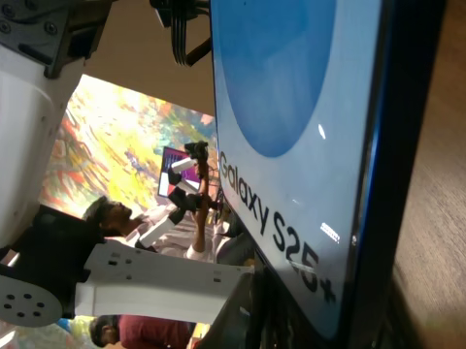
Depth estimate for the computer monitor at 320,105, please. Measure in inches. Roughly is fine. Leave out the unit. 2
